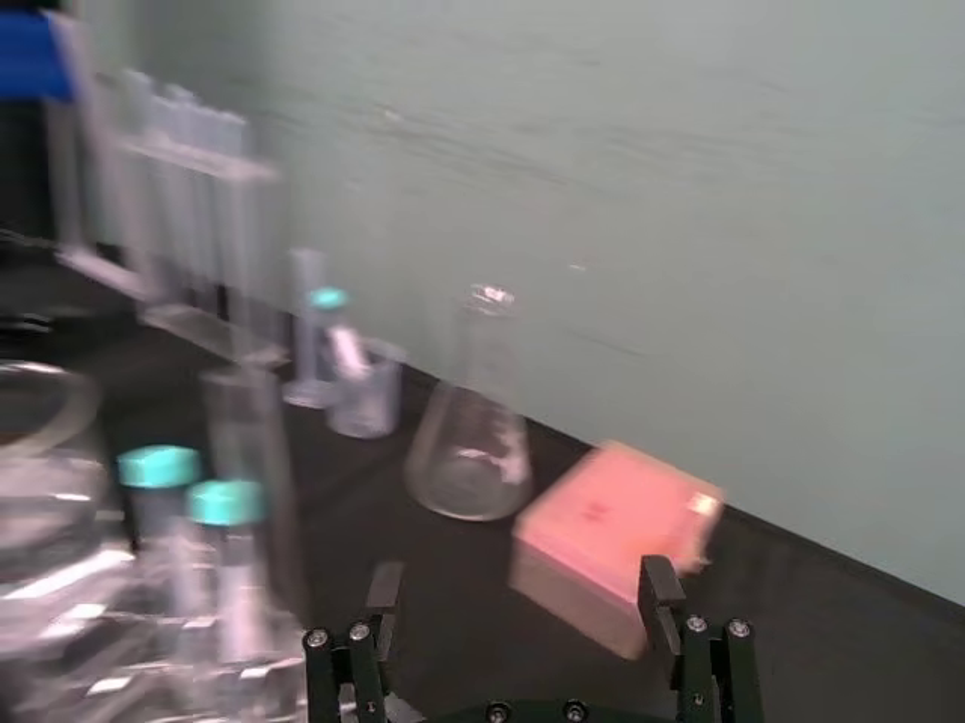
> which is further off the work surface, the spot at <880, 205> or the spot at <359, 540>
spot at <880, 205>
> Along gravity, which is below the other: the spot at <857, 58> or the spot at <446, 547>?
spot at <446, 547>
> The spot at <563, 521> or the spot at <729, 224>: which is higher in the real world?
spot at <729, 224>
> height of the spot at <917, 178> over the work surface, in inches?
9.5
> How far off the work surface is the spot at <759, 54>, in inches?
12.3
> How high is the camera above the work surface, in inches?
10.8
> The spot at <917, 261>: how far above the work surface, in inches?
6.9
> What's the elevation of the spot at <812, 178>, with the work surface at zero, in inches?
8.7
